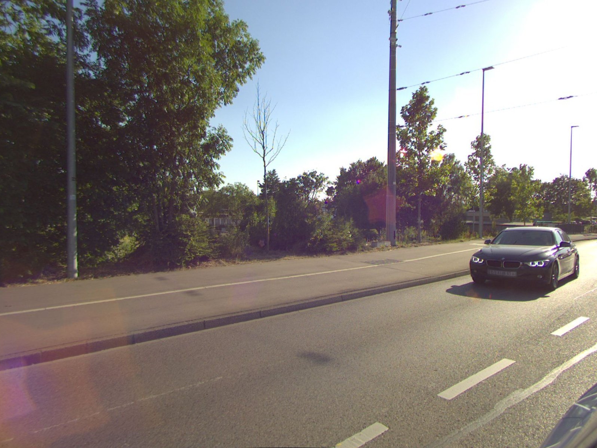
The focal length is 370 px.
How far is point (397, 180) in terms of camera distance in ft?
70.8

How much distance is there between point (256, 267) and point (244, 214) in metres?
8.30

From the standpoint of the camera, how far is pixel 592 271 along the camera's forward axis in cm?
1126

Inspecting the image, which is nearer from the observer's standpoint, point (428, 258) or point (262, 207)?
point (428, 258)

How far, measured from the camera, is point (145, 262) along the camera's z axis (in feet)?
31.4

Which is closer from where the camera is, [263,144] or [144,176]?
[144,176]

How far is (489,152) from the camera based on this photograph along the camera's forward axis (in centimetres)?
3050

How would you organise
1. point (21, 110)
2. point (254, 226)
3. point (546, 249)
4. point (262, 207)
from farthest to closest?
point (262, 207) → point (254, 226) → point (546, 249) → point (21, 110)

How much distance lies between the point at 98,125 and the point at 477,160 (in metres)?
29.9

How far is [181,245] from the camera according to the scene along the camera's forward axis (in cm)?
1006

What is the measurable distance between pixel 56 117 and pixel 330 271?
25.1ft

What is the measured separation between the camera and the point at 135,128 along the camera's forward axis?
28.8ft

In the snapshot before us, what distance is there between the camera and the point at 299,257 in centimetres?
1240

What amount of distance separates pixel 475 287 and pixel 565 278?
3302 millimetres

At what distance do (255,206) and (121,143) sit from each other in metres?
9.19

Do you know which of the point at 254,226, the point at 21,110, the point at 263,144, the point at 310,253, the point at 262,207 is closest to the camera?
the point at 21,110

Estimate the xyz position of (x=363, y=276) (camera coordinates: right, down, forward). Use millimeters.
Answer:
(1629, 1258, 9381)

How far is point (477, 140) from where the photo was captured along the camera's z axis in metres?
31.2

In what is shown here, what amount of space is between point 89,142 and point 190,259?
5.04 meters

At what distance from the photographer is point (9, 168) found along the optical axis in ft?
24.2

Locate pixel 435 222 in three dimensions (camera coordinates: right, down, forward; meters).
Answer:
(27.80, -0.28, 76.29)

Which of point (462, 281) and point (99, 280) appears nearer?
point (99, 280)

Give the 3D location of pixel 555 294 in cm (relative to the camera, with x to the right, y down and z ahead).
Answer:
(525, 139, 774)
